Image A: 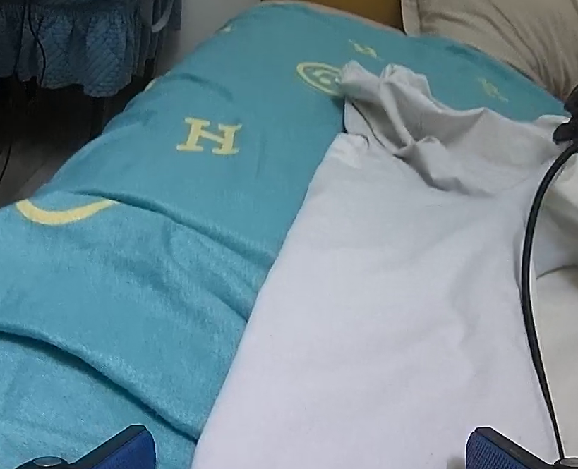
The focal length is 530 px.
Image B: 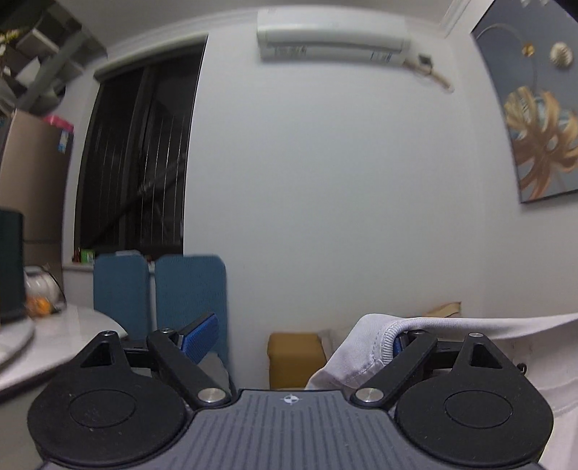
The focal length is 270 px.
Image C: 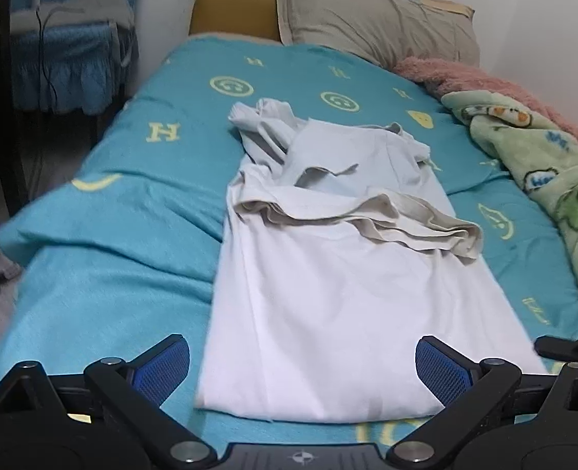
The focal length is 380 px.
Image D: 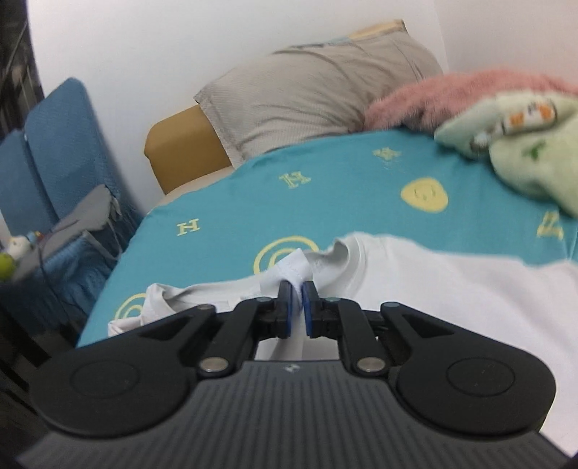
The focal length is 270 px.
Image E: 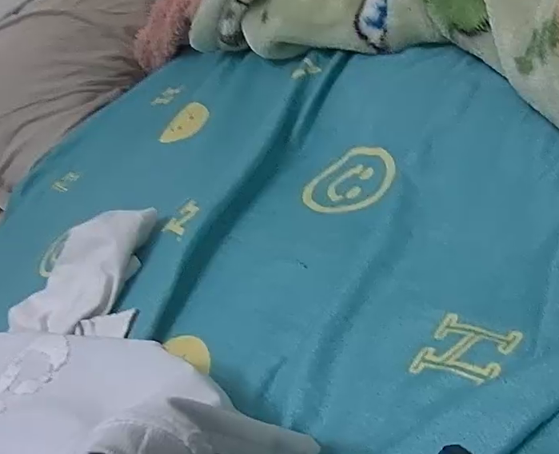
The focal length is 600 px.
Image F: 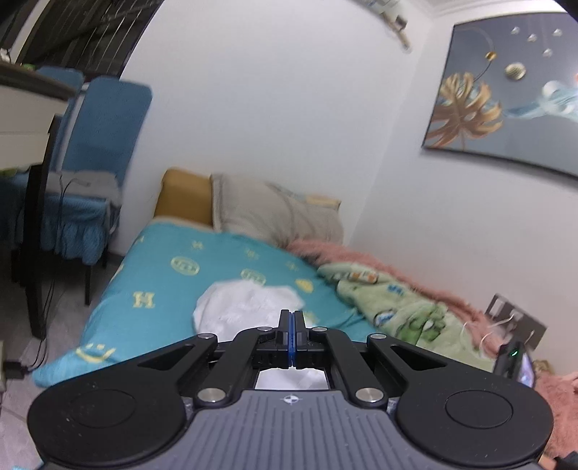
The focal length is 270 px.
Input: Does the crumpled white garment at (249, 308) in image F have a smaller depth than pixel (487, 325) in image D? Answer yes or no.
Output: No.
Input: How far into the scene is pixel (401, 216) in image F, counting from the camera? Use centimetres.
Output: Roughly 130.8 cm.
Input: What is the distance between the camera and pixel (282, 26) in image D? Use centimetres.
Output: Roughly 66.2 cm.
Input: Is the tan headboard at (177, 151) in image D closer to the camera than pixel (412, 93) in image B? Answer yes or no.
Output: Yes.
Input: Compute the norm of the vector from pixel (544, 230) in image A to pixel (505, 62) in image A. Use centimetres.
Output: Roughly 60.9 cm.
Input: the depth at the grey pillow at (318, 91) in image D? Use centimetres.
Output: Roughly 57.5 cm.
